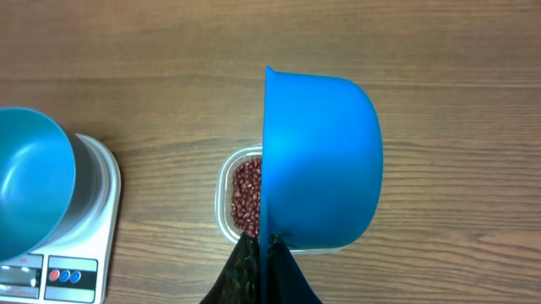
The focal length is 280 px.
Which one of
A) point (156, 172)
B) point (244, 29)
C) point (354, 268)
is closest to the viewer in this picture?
point (354, 268)

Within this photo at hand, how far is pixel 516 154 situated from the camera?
0.367 m

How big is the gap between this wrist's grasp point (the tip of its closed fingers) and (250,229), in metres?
0.234

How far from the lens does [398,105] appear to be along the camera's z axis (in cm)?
39.0

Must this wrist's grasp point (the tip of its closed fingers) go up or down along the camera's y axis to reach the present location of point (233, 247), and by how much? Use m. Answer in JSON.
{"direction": "down", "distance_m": 0.093}

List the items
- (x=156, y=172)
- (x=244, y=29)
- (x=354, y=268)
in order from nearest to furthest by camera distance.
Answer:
(x=354, y=268)
(x=156, y=172)
(x=244, y=29)

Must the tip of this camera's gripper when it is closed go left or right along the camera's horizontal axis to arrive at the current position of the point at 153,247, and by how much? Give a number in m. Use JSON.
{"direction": "left", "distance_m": 0.154}

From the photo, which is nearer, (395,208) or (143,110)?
(395,208)

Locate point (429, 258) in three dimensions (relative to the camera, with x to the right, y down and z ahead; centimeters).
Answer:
(20.6, 13.8, 34.6)

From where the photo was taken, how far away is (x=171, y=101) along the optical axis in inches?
16.13

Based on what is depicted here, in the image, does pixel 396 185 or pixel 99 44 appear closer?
pixel 396 185

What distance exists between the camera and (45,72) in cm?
43.1

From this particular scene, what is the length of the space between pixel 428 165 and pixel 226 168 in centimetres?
27.1

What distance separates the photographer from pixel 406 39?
1.350 feet

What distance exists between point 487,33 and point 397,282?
385 mm

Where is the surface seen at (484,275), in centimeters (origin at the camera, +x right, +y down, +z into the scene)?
(27.0, 15.6, 33.9)

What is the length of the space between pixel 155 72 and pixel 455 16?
46.7cm

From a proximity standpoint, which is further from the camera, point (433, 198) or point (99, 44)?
point (99, 44)

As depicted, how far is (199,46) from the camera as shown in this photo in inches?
16.79

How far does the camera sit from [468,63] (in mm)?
398

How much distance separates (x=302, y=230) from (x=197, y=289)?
31.4 centimetres

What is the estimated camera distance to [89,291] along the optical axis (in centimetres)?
34.4

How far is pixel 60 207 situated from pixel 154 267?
0.141 m

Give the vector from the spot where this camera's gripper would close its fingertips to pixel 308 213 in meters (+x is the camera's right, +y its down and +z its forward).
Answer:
(0.014, -0.013, 0.002)

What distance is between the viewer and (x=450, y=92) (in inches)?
15.37

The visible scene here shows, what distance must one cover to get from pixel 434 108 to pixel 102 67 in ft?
1.652

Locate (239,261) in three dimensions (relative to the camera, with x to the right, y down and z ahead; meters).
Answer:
(-0.007, 0.029, 0.072)
